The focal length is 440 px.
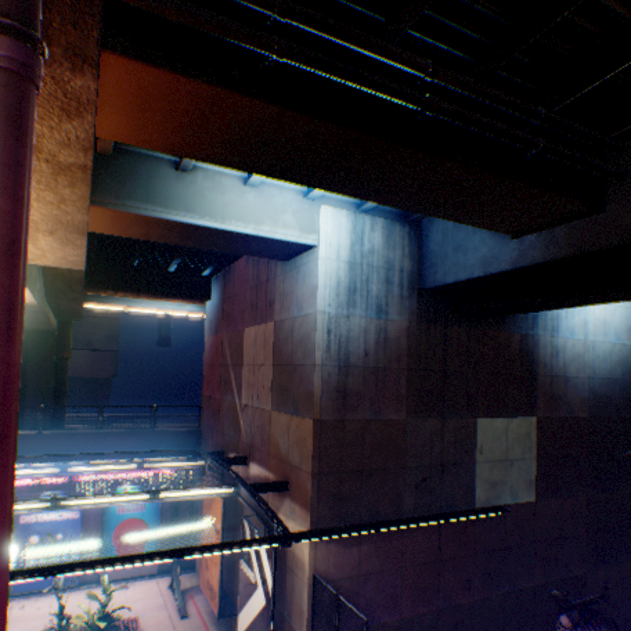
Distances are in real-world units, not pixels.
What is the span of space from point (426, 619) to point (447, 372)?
7.74 metres

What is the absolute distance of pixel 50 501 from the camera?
10.00m

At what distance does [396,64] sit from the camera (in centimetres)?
703

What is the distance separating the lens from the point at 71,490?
61.8 feet

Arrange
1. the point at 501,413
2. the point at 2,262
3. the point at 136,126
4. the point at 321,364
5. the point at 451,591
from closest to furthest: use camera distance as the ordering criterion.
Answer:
the point at 2,262 → the point at 136,126 → the point at 321,364 → the point at 451,591 → the point at 501,413

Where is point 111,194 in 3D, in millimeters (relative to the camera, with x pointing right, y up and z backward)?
(-4716, 2740, -10202)

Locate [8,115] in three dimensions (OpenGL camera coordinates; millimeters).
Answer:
(-1258, 809, -1819)

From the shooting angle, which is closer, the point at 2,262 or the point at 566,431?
the point at 2,262

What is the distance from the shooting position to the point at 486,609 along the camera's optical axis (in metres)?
14.4

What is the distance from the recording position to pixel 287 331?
14062mm

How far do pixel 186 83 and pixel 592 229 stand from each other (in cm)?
853

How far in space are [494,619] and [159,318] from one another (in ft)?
199

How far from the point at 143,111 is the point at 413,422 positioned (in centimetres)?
1102

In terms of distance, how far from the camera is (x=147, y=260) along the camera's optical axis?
2111 cm

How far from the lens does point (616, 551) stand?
711 inches

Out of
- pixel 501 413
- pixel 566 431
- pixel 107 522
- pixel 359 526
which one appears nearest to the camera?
pixel 359 526

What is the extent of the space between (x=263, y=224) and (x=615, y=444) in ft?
55.8

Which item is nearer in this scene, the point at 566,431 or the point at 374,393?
the point at 374,393

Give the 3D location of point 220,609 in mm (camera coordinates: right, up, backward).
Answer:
(-3516, -10909, -15199)

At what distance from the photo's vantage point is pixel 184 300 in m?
22.9

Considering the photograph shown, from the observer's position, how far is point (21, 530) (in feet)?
58.1

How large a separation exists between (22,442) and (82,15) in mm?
19899

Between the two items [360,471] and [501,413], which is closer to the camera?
[360,471]
